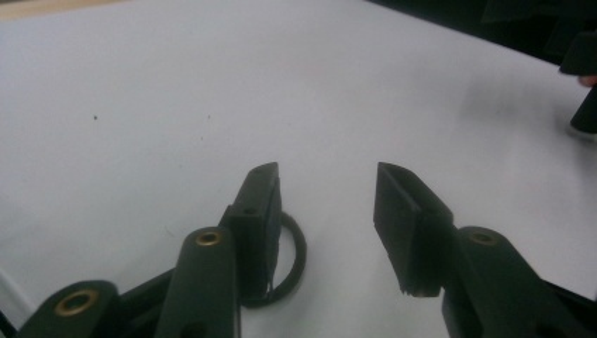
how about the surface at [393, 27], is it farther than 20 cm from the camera yes
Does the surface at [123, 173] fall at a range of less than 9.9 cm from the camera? no
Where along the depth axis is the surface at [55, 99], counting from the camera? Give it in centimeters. 21.2 cm, roughly.
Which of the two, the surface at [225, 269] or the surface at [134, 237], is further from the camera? I'd go with the surface at [134, 237].
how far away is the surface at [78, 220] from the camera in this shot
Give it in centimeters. Somewhere near 15.1 cm.
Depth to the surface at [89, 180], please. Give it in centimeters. About 16.9 cm from the camera.
